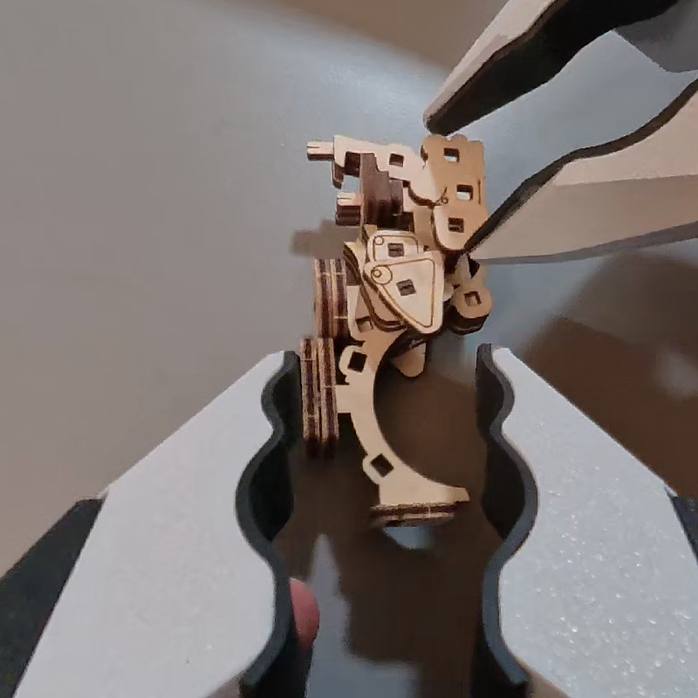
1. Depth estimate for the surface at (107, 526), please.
It's 0.088 m away.
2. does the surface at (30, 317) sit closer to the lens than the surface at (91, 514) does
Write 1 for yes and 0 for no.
0
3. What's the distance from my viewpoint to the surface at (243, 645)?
Its depth is about 0.071 m.
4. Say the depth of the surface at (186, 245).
I'd say 0.173 m.
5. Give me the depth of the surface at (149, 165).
About 0.181 m from the camera.
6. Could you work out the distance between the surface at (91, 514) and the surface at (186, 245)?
Around 0.094 m.
